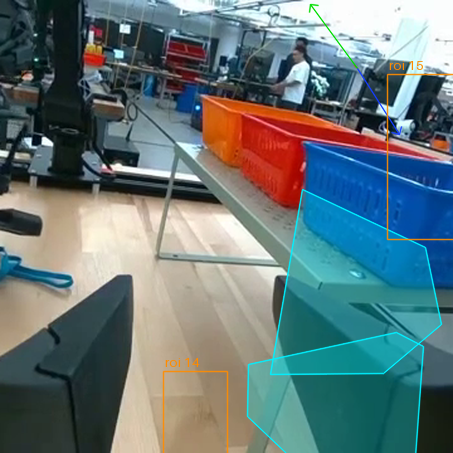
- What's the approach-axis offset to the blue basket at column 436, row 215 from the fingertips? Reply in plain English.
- Still 3.5 in.
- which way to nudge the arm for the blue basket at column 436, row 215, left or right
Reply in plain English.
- Right, no doubt.
